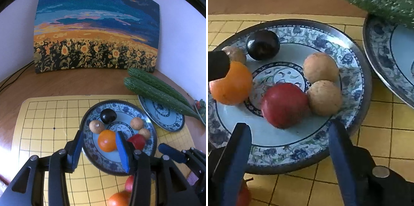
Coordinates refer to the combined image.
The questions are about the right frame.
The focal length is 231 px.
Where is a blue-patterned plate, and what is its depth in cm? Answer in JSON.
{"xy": [339, 46], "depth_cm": 19.8}
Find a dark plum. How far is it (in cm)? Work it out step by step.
Pixel: (263, 45)
Edges: (246, 45), (279, 45)
Size in the image = 279 - 246 = 33 px
True size ≈ 3.0 cm
Depth = focal length * true size / size in the image = 231 * 3.0 / 33 = 21.0 cm
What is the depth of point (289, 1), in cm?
28.8
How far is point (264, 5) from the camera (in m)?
0.291
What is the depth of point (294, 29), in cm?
22.2
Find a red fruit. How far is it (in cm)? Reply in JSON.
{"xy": [285, 105], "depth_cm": 14.3}
